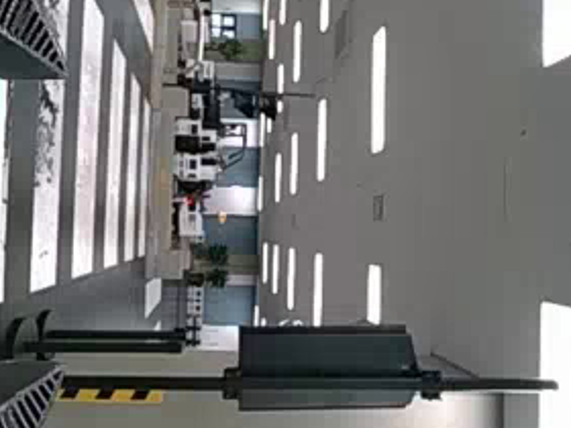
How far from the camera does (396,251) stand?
13.066 ft

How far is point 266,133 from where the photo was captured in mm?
10109

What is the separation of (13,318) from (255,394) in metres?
1.334

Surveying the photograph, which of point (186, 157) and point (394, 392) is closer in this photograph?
point (394, 392)

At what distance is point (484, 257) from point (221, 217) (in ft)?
24.464

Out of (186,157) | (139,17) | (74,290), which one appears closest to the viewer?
(74,290)

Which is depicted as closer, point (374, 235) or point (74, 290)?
point (74, 290)

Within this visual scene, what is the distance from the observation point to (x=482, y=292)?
277.7cm

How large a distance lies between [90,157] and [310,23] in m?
5.009

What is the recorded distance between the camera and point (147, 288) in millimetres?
5926

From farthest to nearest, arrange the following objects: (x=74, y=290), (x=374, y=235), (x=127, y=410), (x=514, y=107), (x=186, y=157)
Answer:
(x=186, y=157) > (x=374, y=235) > (x=74, y=290) > (x=514, y=107) > (x=127, y=410)

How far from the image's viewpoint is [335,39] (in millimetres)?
6043

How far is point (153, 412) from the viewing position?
2.208 m

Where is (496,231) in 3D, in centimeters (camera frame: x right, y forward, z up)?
(120.1, 267.8, -10.1)

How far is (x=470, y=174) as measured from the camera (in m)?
2.956

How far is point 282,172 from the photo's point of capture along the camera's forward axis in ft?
28.331

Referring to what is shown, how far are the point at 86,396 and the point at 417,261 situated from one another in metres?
2.583

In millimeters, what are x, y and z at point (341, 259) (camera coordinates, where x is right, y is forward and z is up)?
(660, 5449, -557)

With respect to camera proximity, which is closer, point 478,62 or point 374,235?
point 478,62

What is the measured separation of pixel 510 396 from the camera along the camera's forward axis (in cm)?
248.1

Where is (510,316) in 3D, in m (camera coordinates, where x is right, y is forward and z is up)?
(1.207, 2.518, -0.559)

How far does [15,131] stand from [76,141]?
942 millimetres

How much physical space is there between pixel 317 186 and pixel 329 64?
68.07 inches
